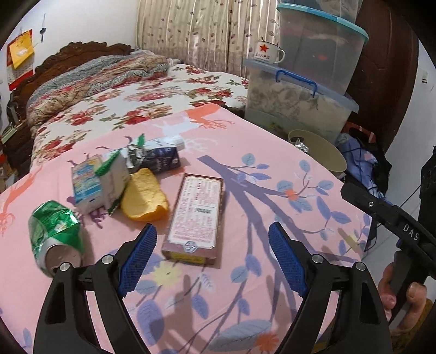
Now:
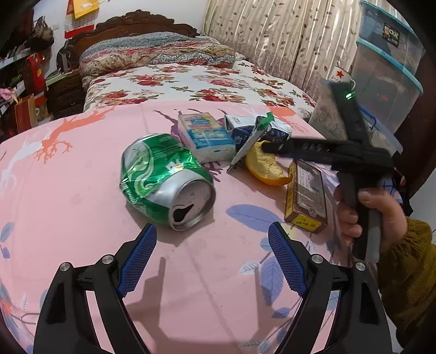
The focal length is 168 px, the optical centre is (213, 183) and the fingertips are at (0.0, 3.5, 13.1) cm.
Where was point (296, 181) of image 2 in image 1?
[175, 208]
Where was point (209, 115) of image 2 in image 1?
[96, 158]
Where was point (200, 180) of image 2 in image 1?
[56, 245]
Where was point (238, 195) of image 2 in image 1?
[116, 238]
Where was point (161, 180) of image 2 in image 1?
[41, 248]
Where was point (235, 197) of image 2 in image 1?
[112, 242]
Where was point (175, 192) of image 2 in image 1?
[43, 258]
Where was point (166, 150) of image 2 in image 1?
[49, 218]
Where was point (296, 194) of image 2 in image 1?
[170, 227]
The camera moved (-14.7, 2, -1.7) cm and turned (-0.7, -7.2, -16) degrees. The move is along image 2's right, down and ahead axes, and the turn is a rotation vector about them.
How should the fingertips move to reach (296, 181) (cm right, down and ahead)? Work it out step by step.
Same point in image 1: (175, 208)
Lens distortion: too large to triangulate
Depth by eye ~ 21.8 cm
Right of the camera ~ 11.8 cm
Down from the camera ~ -0.2 cm
Offset = (right, down, depth) - fingertips = (11.8, -0.2, 21.8) - (0.0, 3.5, 13.1) = (11.8, -3.7, 8.7) cm
Would the fingertips close on that exact spot? no
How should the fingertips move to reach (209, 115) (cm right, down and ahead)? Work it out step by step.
Same point in image 1: (96, 158)
Lens distortion: too large to triangulate
Depth by eye ~ 27.4 cm
Right of the camera ~ -0.8 cm
Down from the camera ~ -11.7 cm
Offset = (right, down, depth) - fingertips = (-0.8, -11.7, 27.4) - (0.0, 3.5, 13.1) = (-0.8, -15.2, 14.3) cm
Would the fingertips close on that exact spot? no
